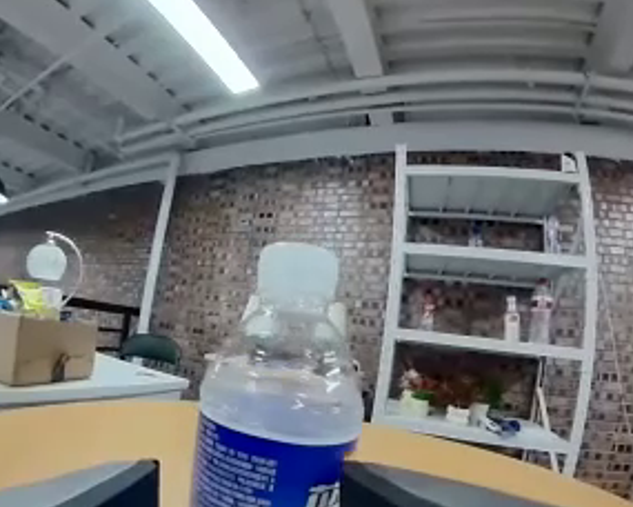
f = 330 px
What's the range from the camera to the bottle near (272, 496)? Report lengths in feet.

0.3 feet

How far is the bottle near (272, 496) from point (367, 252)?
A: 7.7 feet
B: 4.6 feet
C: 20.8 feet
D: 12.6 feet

A

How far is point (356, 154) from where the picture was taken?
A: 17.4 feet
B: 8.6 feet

B

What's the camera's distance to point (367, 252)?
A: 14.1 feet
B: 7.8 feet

B

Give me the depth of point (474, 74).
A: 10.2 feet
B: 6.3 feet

B

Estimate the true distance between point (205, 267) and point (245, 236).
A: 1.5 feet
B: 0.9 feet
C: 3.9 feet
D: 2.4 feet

A

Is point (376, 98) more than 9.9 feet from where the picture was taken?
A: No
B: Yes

A

